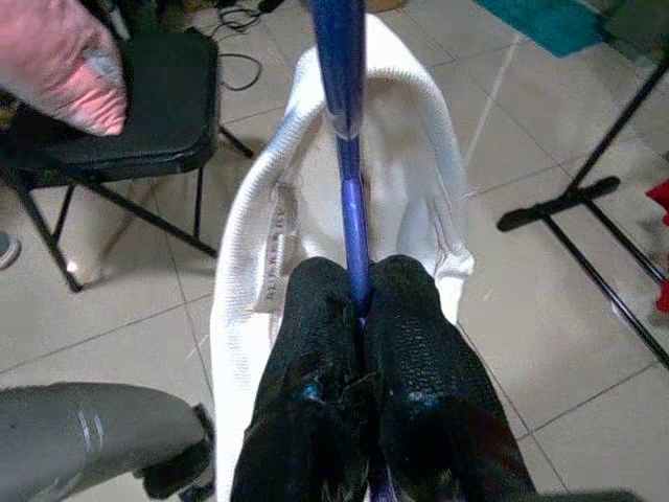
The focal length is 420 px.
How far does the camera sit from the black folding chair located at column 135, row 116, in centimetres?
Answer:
77.6 cm
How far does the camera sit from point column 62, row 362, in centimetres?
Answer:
91.9 cm
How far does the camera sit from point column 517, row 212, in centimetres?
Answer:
105.3 cm
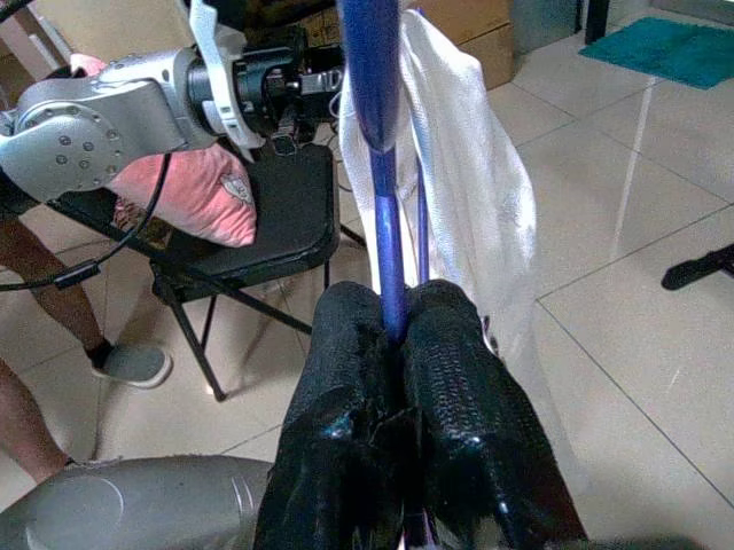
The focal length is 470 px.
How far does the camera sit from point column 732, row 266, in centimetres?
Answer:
97.1 cm
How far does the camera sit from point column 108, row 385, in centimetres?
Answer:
129.1 cm
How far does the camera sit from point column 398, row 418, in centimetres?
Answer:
6.4 cm
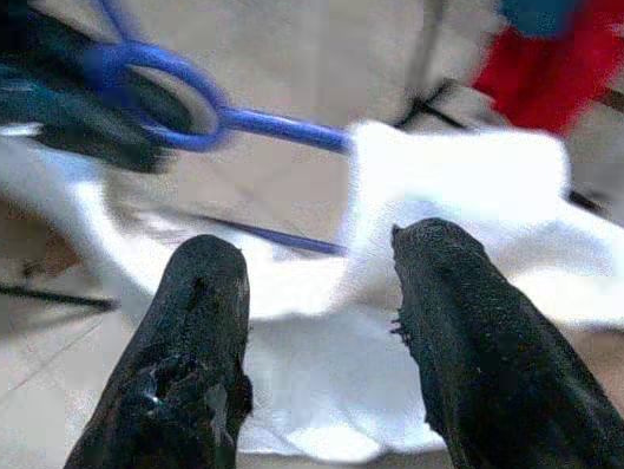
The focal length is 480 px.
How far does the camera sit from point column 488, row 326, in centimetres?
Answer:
6.5 cm
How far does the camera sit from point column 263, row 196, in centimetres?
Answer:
103.2 cm
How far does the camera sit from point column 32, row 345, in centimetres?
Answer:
91.1 cm
